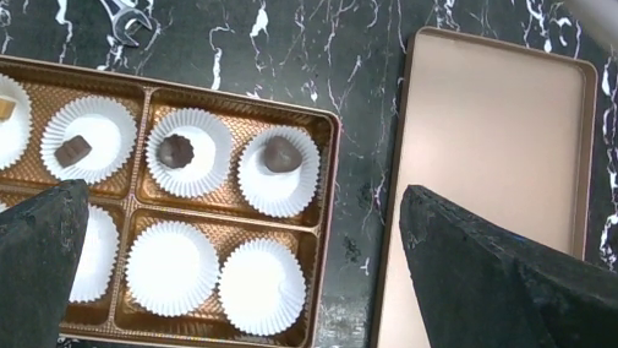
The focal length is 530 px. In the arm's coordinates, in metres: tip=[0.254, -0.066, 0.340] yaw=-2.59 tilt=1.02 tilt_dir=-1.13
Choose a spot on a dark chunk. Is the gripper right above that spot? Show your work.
Dark chunk: pixel (74, 151)
Spot straight below the gripper: (181, 201)
Offset right in the picture: about -0.089 m
Offset up in the picture: about 0.041 m
Picture right, in the arm's axes = (cos(yaw), sin(yaw)) = (cos(-2.59), sin(-2.59)) = (-0.852, -0.524)
Picture up, in the arm's axes = (-sin(yaw), cos(yaw)) = (0.524, -0.852)
Move = offset right * picture right + offset up * picture up = -0.089 * (-0.852, -0.524) + 0.041 * (0.524, -0.852) = (0.097, 0.012) m
New position = tip + move = (0.254, -0.066) + (0.097, 0.012) = (0.351, -0.054) m
Distance to move = sqrt(0.097^2 + 0.012^2) = 0.098 m
Lined up (within 0.02 m)? 0.098 >= 0.02, so no
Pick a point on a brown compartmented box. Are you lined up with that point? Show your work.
Brown compartmented box: pixel (113, 320)
Spot straight below the gripper: (181, 201)
Offset right in the picture: about -0.052 m
Offset up in the picture: about -0.090 m
Picture right, in the arm's axes = (cos(yaw), sin(yaw)) = (cos(-2.59), sin(-2.59)) = (-0.852, -0.524)
Picture up, in the arm's axes = (-sin(yaw), cos(yaw)) = (0.524, -0.852)
Move = offset right * picture right + offset up * picture up = -0.052 * (-0.852, -0.524) + (-0.090) * (0.524, -0.852) = (-0.003, 0.104) m
New position = tip + move = (0.254, -0.066) + (-0.003, 0.104) = (0.251, 0.038) m
Distance to move = sqrt((-0.003)^2 + 0.104^2) = 0.104 m
Lined up (within 0.02 m)? 0.104 >= 0.02, so no
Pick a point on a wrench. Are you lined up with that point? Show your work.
Wrench: pixel (127, 17)
Spot straight below the gripper: (181, 201)
Offset right in the picture: about -0.050 m
Offset up in the picture: about 0.161 m
Picture right, in the arm's axes = (cos(yaw), sin(yaw)) = (cos(-2.59), sin(-2.59)) = (-0.852, -0.524)
Picture up, in the arm's axes = (-sin(yaw), cos(yaw)) = (0.524, -0.852)
Move = offset right * picture right + offset up * picture up = -0.050 * (-0.852, -0.524) + 0.161 * (0.524, -0.852) = (0.127, -0.111) m
New position = tip + move = (0.254, -0.066) + (0.127, -0.111) = (0.381, -0.177) m
Distance to move = sqrt(0.127^2 + (-0.111)^2) = 0.169 m
Lined up (within 0.02 m)? 0.169 >= 0.02, so no
